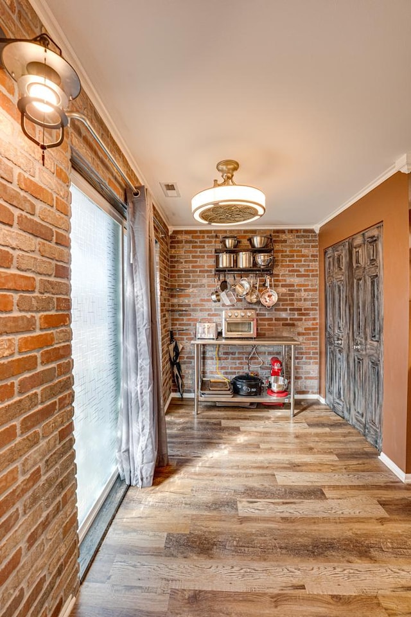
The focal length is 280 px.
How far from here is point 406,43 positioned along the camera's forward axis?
118 centimetres

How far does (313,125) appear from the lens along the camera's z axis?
5.59 feet

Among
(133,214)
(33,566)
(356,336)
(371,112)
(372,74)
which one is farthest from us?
(356,336)

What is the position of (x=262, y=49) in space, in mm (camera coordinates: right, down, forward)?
(243, -1110, 1196)

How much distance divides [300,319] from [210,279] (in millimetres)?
1374

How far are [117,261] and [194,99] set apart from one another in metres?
1.21

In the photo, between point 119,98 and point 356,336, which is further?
point 356,336

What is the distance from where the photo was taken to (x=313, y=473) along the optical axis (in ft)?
7.20

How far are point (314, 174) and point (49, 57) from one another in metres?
2.11

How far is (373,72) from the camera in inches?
52.2

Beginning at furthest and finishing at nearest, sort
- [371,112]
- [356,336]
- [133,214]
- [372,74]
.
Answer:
1. [356,336]
2. [133,214]
3. [371,112]
4. [372,74]

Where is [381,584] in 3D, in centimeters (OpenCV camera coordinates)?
(85, 133, 134)

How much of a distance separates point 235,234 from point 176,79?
2588mm

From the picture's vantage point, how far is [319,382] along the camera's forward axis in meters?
3.87

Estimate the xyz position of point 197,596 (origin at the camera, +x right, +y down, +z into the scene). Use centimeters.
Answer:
(-4, 133, 129)

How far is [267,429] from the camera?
297cm

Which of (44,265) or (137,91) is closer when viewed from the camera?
(44,265)

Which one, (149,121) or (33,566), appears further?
(149,121)

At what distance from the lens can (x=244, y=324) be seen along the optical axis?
359cm

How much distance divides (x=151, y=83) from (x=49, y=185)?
2.57 feet

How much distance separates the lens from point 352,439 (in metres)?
2.72

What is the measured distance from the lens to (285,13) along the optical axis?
1.04m

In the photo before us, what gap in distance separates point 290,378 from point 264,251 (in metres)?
1.80
